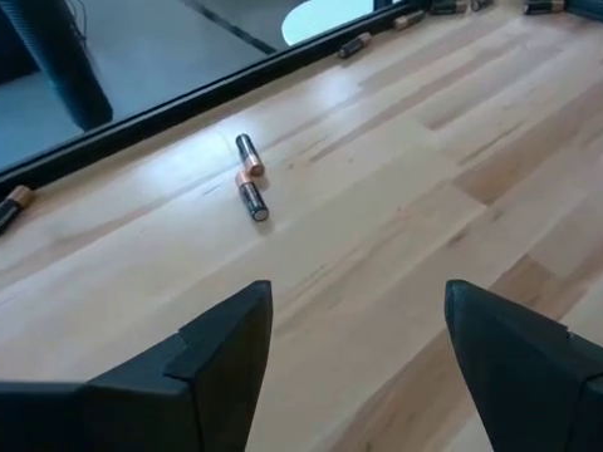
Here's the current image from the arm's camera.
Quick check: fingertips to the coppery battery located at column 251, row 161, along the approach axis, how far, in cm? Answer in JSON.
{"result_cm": 24.7}
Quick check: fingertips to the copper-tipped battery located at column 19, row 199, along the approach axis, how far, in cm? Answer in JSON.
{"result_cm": 22.4}
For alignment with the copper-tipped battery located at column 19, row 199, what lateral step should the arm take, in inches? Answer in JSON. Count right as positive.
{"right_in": -10.5}
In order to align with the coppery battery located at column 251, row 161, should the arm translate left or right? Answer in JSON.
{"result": "left"}
